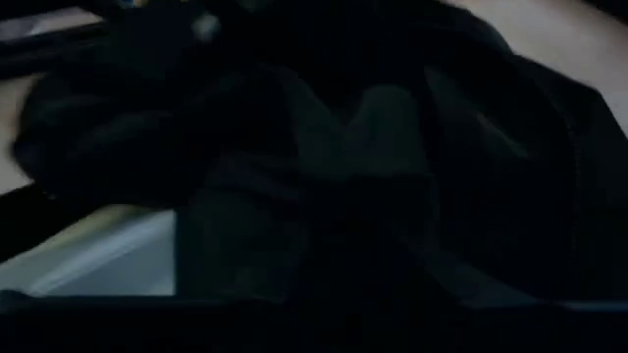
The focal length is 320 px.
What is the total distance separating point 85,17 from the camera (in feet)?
1.51

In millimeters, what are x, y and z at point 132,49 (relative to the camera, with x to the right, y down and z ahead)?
(-73, -50, 125)

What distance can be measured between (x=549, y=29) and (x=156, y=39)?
1.238ft

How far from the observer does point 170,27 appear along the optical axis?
12.8cm

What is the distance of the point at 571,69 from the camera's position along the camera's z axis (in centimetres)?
28.5

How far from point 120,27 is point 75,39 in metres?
0.37

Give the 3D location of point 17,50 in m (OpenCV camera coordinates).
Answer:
(-0.379, -0.161, 0.400)

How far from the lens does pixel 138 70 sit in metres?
0.12

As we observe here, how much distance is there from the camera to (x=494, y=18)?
0.35 meters

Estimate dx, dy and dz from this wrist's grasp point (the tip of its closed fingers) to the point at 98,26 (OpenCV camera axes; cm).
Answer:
(-29.3, -21.3, 29.8)

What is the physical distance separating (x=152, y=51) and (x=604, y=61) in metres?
0.37

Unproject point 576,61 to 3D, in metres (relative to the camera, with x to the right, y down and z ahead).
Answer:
(0.237, -0.107, 0.291)

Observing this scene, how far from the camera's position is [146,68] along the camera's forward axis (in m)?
0.13

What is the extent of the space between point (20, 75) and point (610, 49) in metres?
0.66

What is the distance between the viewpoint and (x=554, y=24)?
334mm

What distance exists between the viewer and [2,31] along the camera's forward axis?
0.45 metres

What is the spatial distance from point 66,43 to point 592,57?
581 millimetres

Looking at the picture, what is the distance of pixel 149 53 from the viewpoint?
0.412 feet

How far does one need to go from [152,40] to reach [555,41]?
0.36m
